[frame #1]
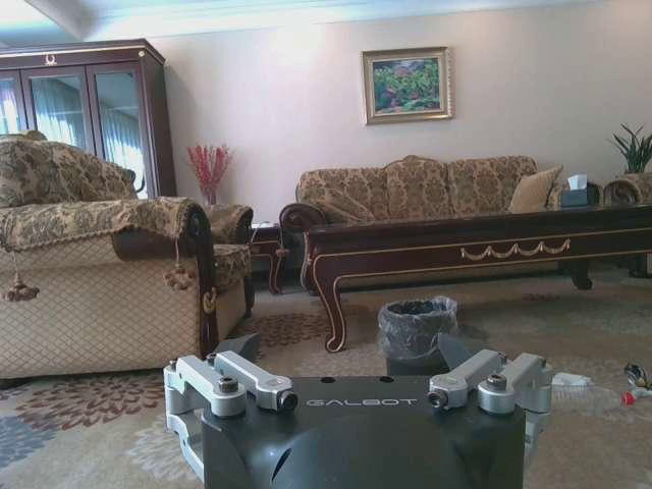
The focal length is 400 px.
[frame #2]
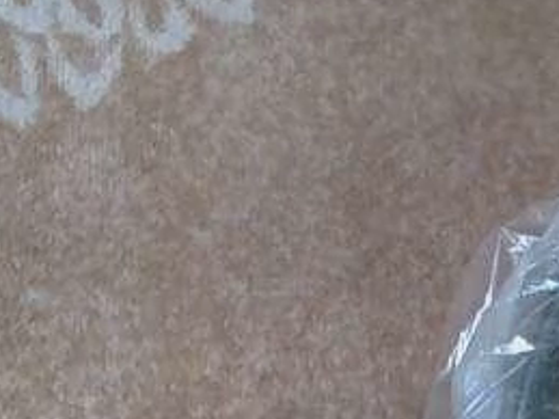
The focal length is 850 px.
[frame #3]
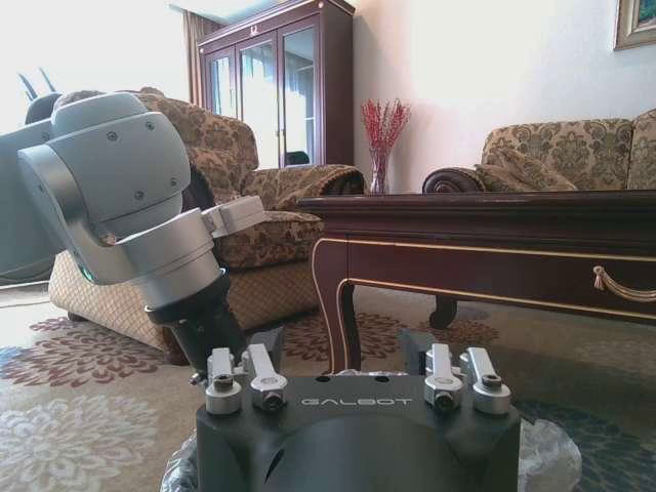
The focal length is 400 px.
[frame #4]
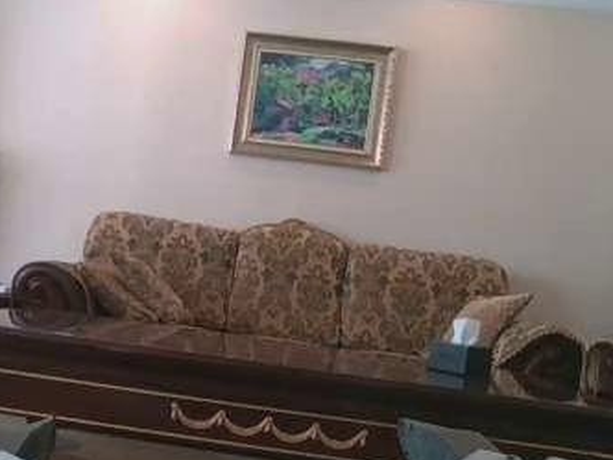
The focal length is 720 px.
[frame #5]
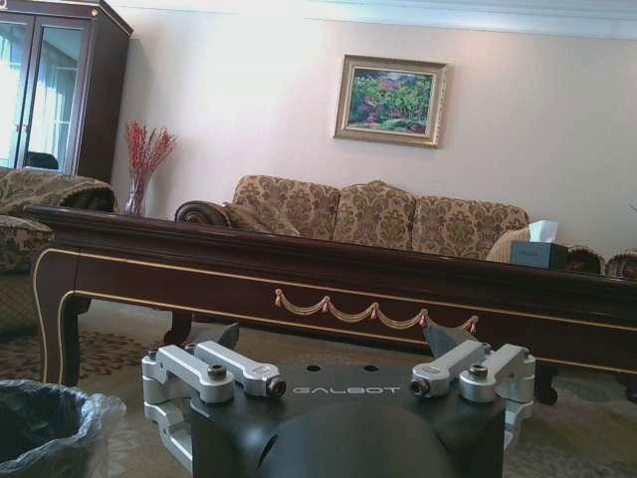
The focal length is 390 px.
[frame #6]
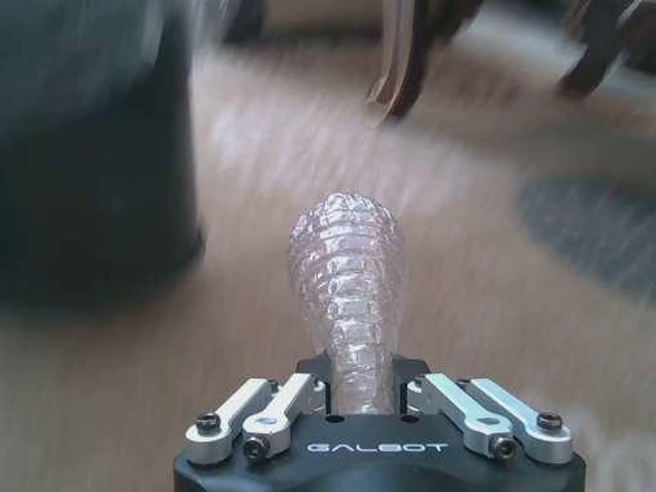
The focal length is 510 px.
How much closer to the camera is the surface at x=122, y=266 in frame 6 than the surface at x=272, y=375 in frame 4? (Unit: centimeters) 120 centimetres
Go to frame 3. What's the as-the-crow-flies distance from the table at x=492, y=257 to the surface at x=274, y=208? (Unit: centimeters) 123 centimetres
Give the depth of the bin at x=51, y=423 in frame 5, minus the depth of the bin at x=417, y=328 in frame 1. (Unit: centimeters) -59 centimetres
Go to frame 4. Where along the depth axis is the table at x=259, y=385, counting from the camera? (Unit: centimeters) 162 centimetres
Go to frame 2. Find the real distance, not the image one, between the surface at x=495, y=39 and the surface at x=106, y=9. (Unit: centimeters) 22 centimetres
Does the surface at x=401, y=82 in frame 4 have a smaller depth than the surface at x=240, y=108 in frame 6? No
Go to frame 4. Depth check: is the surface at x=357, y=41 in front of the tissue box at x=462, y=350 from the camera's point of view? No
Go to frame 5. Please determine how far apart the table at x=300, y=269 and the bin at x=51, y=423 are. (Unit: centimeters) 51 centimetres
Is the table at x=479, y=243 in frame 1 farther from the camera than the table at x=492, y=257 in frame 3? Yes
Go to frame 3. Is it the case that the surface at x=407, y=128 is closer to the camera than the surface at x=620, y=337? No
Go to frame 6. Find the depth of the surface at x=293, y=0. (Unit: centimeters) 139 centimetres
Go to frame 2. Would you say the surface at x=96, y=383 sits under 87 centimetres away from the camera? Yes
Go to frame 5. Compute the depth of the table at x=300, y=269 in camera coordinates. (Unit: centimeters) 87 centimetres
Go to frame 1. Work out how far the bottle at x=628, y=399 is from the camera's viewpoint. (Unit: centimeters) 102 centimetres
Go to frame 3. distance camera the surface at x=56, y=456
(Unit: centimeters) 77 centimetres
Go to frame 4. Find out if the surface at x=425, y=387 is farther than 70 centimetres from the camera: Yes
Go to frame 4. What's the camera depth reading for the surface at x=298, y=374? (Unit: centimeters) 160 centimetres
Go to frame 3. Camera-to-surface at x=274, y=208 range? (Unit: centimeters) 184 centimetres
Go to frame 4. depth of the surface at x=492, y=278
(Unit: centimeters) 347 centimetres
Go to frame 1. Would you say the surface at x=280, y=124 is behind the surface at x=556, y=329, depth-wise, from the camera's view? Yes
